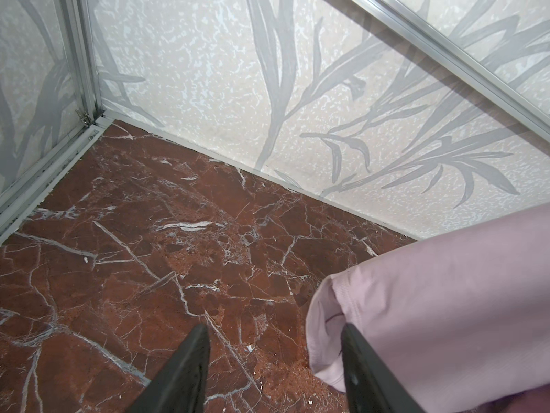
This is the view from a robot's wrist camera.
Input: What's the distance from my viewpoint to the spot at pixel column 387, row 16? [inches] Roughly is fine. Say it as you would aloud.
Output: fourteen inches
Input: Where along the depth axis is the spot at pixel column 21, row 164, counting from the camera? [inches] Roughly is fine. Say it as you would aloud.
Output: sixteen inches
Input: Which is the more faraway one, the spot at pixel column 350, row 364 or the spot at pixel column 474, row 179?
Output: the spot at pixel column 474, row 179
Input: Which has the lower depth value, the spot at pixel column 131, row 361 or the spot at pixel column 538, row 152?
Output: the spot at pixel column 131, row 361
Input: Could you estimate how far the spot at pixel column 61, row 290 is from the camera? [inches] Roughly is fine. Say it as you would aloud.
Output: thirteen inches
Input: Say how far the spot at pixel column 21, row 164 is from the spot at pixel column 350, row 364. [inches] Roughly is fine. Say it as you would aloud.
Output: twenty-three inches
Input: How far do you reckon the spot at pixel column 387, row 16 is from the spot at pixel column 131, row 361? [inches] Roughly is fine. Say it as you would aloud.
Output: twenty-three inches
